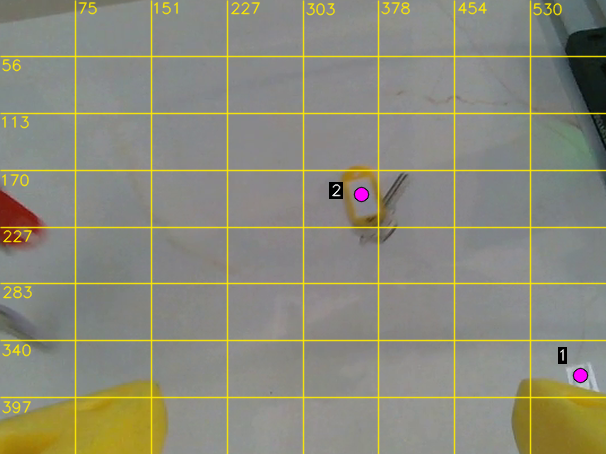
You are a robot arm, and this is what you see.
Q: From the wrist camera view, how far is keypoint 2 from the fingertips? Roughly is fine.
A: 19 centimetres
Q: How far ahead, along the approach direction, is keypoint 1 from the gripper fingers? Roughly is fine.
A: 9 centimetres
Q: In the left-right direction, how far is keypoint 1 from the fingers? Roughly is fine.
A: Right by 12 centimetres
